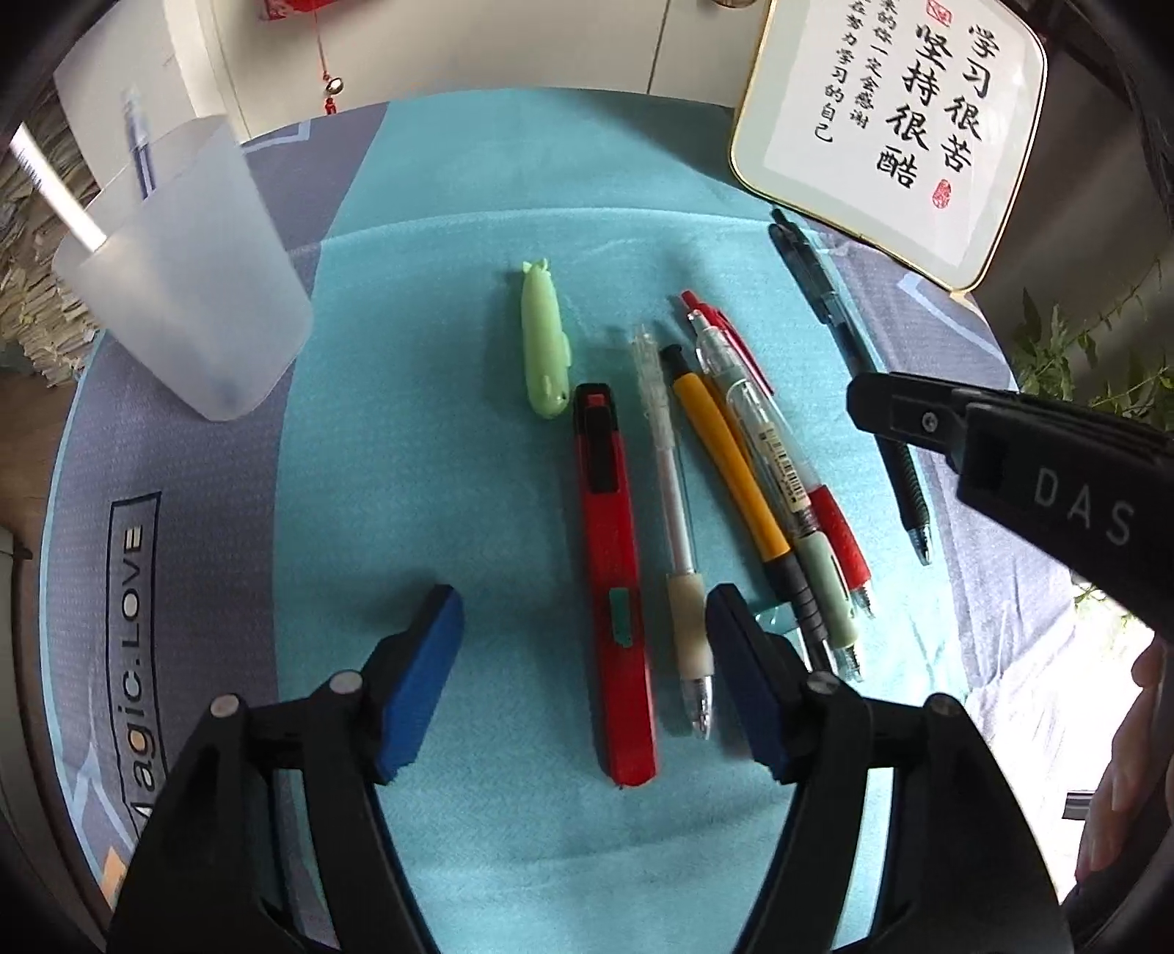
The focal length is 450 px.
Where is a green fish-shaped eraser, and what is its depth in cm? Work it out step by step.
Position in the image: (545, 338)
Opposite edges: (522, 340), (568, 337)
Size in the image = √((568 - 522)² + (340 - 337)²) = 46 px
True size ≈ 1.5 cm
Distance = focal length · true size / size in the image = 450 · 1.5 / 46 = 14.7 cm
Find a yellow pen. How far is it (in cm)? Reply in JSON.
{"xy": [734, 461], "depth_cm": 14.1}
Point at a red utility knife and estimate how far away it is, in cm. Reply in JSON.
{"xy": [613, 557], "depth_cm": 12.5}
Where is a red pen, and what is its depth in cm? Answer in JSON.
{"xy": [843, 529], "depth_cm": 13.4}
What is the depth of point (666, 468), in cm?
13.9
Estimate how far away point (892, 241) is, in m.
0.202
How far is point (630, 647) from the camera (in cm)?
11.8
